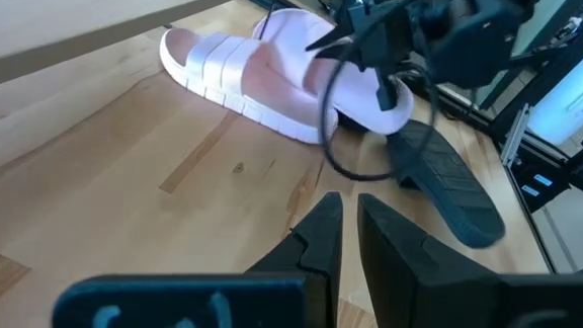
For a vector drawn from the black slide at x=440, y=175 to the pink slide at x=296, y=27 in image coordinates, does its horizontal component point right or left? left
To drag a cursor across this photo from the black slide at x=440, y=175 to the pink slide at x=296, y=27, which way would you move the mouse, left or right? left
